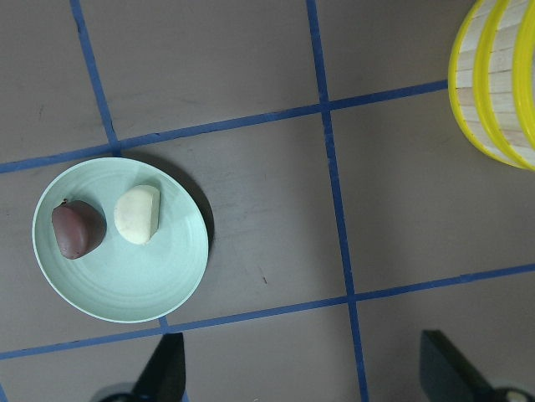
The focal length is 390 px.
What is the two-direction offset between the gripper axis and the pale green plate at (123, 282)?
Move the gripper 0.192 m left and 0.073 m down.
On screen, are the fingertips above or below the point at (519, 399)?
In the picture, the fingertips are above the point at (519, 399).
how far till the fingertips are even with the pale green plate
Around 0.307 m to go.
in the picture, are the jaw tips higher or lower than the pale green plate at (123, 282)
The jaw tips are lower in the picture.
